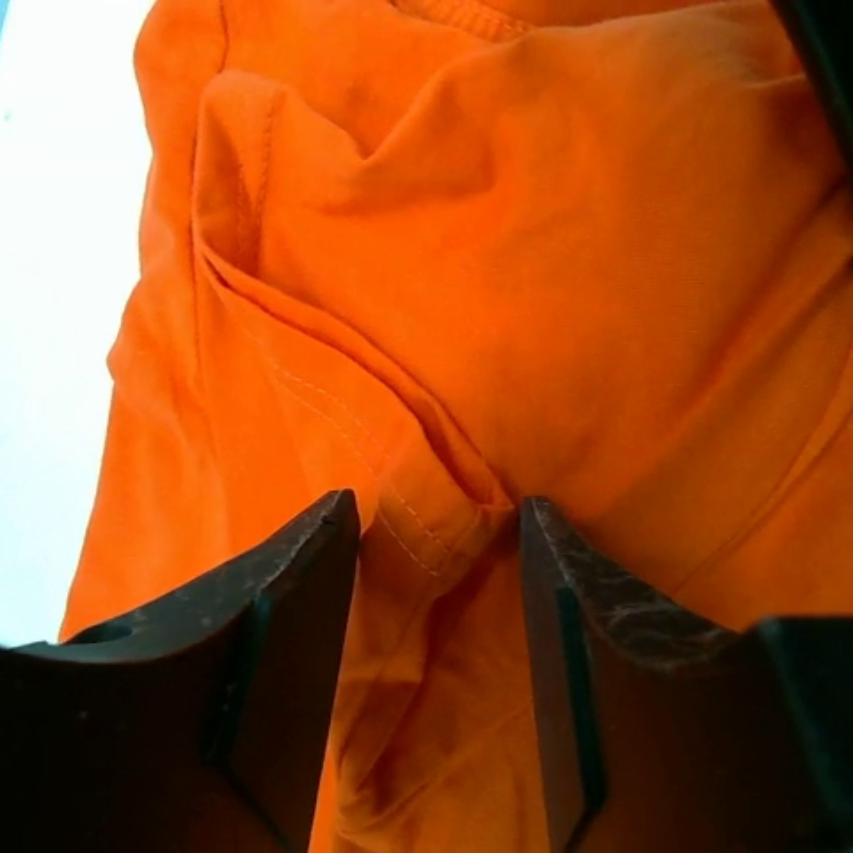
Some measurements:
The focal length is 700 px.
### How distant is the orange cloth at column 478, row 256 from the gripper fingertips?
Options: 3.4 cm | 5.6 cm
5.6 cm

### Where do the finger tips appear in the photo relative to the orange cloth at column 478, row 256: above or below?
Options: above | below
below

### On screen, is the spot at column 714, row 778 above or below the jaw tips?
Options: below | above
below

